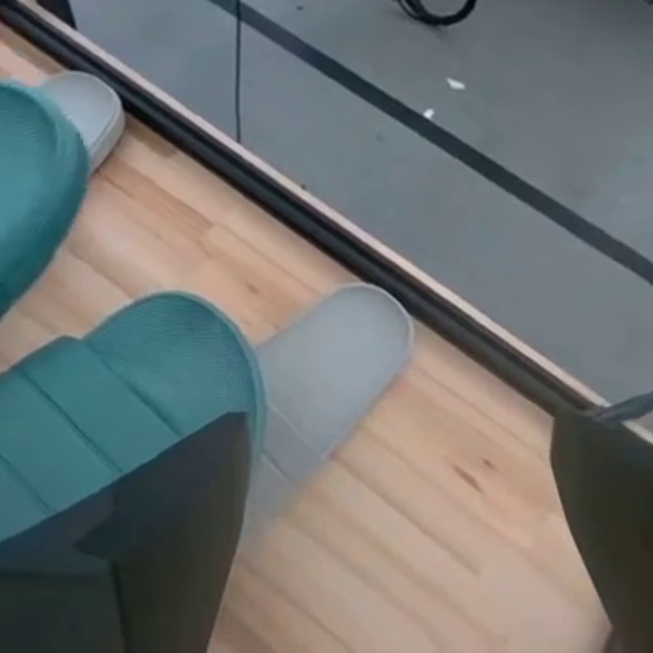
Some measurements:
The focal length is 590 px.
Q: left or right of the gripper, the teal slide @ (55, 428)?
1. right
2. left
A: 2
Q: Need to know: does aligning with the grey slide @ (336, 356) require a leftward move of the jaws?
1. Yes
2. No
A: 1
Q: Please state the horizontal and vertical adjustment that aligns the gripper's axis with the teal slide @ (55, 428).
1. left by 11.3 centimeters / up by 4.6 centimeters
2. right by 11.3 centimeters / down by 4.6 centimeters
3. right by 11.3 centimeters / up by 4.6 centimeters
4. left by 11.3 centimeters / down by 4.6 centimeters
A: 4
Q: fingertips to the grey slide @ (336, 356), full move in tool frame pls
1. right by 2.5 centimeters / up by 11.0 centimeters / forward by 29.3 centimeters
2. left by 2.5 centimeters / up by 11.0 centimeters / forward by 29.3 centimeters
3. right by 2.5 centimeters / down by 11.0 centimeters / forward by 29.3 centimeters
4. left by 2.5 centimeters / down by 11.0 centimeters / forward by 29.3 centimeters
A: 4
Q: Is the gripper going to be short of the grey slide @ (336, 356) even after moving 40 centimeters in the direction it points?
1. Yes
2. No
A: 2
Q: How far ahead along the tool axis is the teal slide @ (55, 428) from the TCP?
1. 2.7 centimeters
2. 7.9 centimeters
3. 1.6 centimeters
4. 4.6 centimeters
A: 2
